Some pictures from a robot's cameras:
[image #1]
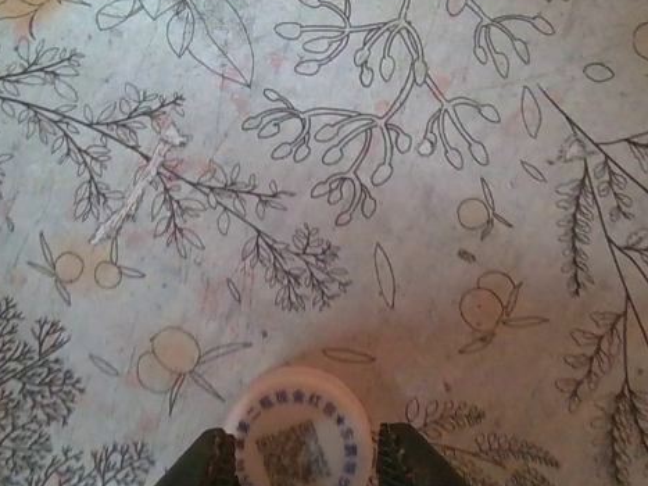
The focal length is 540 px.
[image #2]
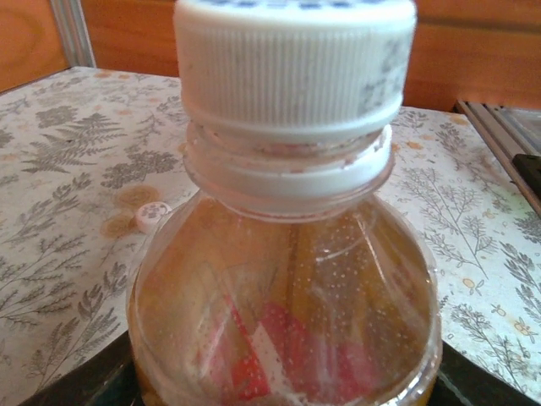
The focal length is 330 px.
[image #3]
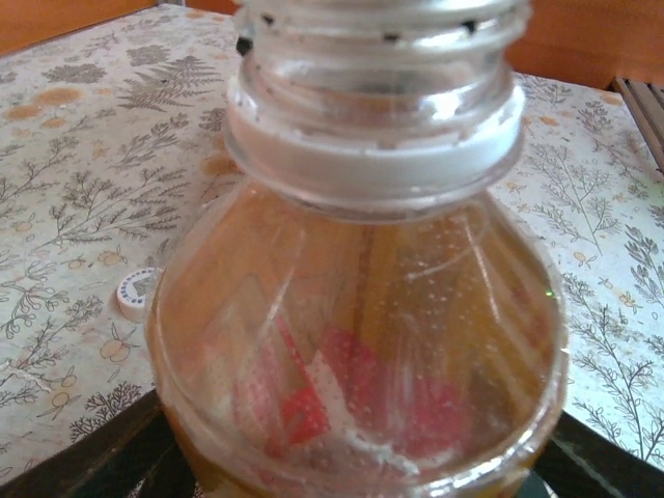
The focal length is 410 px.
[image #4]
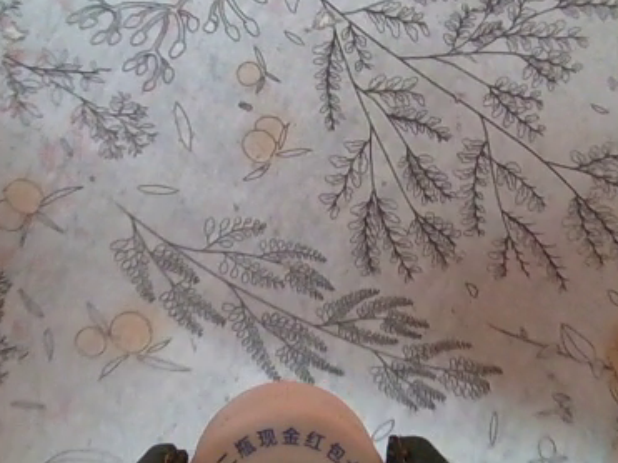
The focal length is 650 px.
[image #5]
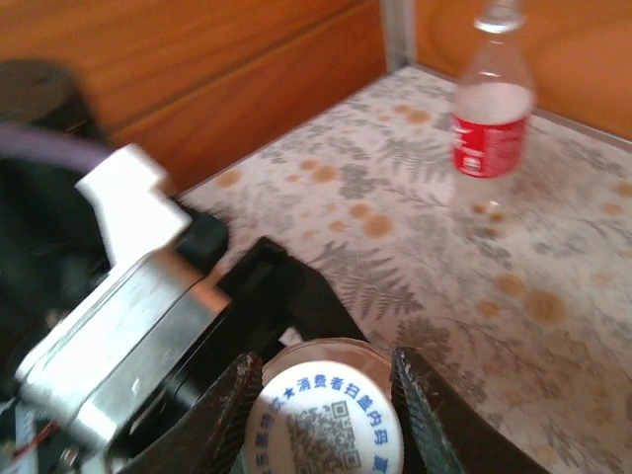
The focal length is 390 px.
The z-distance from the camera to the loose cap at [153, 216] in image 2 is 27.1 cm.
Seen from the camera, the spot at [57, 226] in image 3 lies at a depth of 26.4 cm.
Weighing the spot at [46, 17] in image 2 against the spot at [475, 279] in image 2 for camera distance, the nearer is the spot at [475, 279] in image 2.
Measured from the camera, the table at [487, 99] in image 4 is 18.0 cm away.
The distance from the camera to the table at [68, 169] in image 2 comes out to 34.0 cm.
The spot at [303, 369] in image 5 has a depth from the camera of 7.7 cm.
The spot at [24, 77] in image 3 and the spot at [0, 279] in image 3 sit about 30.4 cm from each other.
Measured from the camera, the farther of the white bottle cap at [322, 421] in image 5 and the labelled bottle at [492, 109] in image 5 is the labelled bottle.
